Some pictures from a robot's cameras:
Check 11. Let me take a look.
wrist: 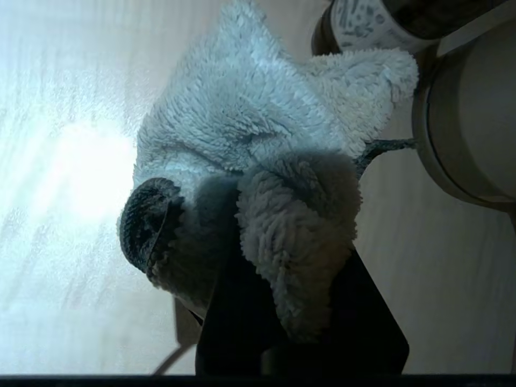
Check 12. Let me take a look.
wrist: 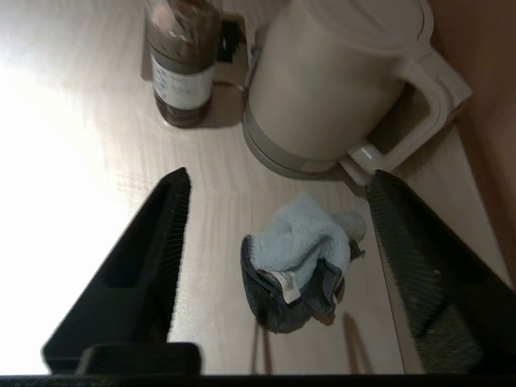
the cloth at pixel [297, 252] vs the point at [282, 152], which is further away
The point at [282, 152] is further.
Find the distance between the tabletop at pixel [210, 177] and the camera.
Around 0.388 meters.
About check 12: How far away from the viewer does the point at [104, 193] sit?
The depth is 0.358 meters.
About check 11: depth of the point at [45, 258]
0.227 meters or so.
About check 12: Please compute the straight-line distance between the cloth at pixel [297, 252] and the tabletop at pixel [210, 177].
About 0.146 meters.
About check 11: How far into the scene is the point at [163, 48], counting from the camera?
Looks like 0.251 meters.
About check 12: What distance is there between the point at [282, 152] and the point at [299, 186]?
Estimated: 0.055 meters.
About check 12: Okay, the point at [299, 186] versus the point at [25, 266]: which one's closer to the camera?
That would be the point at [25, 266].
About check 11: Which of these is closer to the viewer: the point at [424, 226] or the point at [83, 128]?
The point at [83, 128], it seems.
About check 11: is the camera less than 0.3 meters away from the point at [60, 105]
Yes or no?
Yes.
